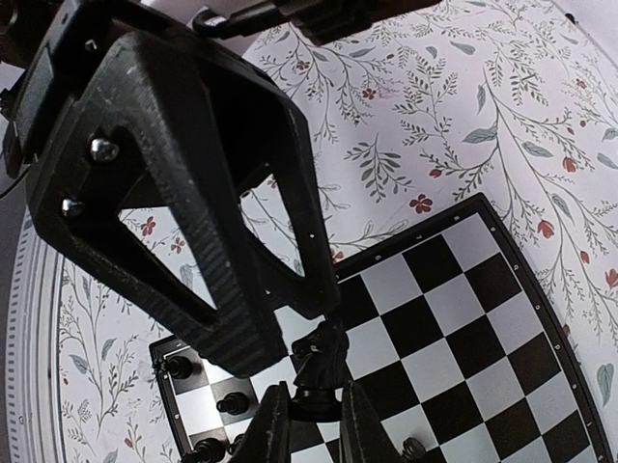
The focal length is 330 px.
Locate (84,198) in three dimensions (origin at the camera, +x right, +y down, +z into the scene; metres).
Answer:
(-0.058, -0.008, 0.071)

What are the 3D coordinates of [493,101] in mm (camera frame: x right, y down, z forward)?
(176, -122, 267)

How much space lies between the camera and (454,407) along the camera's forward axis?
0.556 ft

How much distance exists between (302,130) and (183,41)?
0.189 ft

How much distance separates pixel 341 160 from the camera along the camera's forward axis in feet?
0.90

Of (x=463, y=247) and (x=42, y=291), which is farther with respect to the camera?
(x=42, y=291)

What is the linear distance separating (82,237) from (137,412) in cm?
23.3

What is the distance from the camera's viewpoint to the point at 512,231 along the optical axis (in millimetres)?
219

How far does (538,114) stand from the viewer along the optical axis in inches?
9.91

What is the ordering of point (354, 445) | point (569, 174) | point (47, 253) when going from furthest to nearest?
point (47, 253) > point (569, 174) > point (354, 445)

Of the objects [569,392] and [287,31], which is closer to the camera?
[569,392]

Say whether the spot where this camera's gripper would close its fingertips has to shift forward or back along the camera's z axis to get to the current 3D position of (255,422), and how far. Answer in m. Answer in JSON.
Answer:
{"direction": "back", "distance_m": 0.024}

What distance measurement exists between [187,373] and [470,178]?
264 millimetres

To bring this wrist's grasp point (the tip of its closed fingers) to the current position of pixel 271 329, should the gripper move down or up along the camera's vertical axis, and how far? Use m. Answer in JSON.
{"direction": "up", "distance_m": 0.030}

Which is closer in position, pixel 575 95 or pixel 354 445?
pixel 354 445

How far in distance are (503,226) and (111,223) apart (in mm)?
230

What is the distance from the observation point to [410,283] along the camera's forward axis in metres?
0.21

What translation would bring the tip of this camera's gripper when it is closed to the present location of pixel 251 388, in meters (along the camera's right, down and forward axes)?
(-0.041, 0.055, 0.108)

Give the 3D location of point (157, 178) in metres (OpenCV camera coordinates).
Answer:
(-0.031, -0.010, 0.062)

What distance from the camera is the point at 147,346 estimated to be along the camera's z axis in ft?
0.81

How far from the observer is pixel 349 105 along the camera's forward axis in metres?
0.30

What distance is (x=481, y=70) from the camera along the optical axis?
0.935ft

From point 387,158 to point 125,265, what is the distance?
232mm

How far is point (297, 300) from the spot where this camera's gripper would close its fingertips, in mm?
37

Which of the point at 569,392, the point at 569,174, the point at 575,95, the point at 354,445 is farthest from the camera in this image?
the point at 575,95

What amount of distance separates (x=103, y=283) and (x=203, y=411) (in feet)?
0.56

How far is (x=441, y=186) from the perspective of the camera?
246mm
